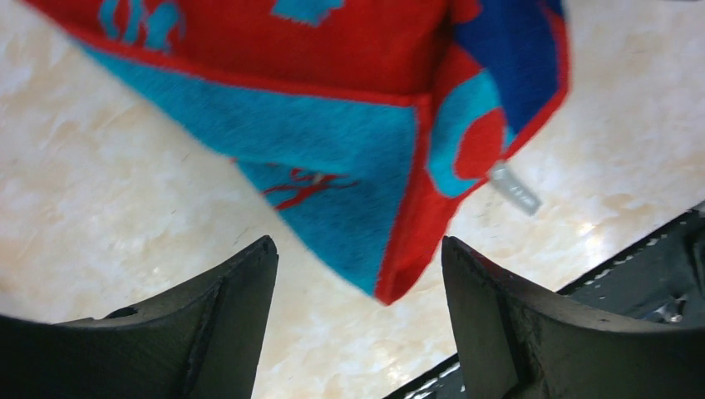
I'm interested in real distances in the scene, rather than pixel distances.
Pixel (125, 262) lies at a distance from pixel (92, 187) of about 4.3 cm.
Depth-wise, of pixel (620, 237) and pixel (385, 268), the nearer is pixel (385, 268).
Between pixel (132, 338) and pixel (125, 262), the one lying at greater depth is pixel (125, 262).
